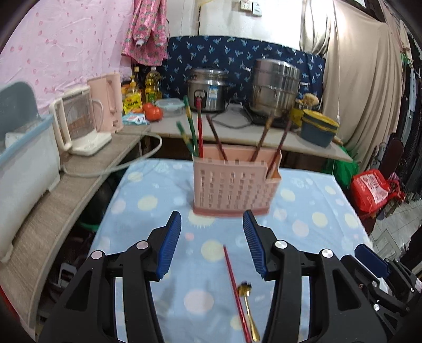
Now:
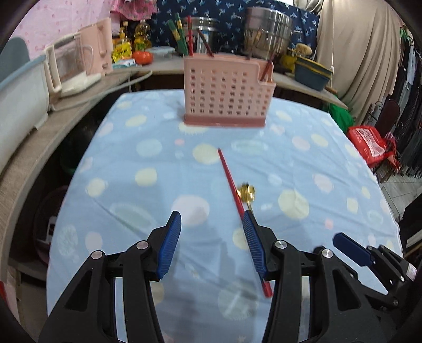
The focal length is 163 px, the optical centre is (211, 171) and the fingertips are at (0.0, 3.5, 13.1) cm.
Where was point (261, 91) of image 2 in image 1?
[267, 187]
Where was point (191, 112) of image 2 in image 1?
[200, 205]
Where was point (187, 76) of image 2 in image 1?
[196, 176]
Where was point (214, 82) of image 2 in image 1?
[222, 183]
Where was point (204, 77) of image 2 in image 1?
[213, 179]
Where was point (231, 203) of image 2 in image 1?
[232, 297]
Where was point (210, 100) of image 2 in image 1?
[218, 197]
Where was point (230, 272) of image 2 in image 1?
out of view
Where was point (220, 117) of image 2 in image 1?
[227, 210]
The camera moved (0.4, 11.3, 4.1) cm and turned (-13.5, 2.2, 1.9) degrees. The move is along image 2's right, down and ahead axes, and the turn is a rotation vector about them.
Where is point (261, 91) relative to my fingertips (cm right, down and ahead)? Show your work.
In image 1: (267, 187)
Lens distortion: too large to triangulate
Depth by eye ≈ 28.7 cm
Right of the camera ≈ 10.2 cm
Down from the camera ≈ -16.0 cm
Offset = (right, down, depth) - fingertips = (10.2, -16.0, 28.7) - (0.0, 3.5, 13.1) = (10.2, -19.5, 15.6) cm
Would closing now pinch that exact spot? no
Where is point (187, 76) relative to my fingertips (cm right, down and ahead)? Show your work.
In image 1: (196, 176)
Lens distortion: too large to triangulate
Depth by eye ≈ 25.9 cm
Right of the camera ≈ -4.4 cm
Down from the camera ≈ -17.3 cm
Offset = (right, down, depth) - fingertips = (-4.4, -17.3, 25.9) - (0.0, 3.5, 13.1) = (-4.4, -20.8, 12.8) cm
Would closing now pinch that exact spot? no
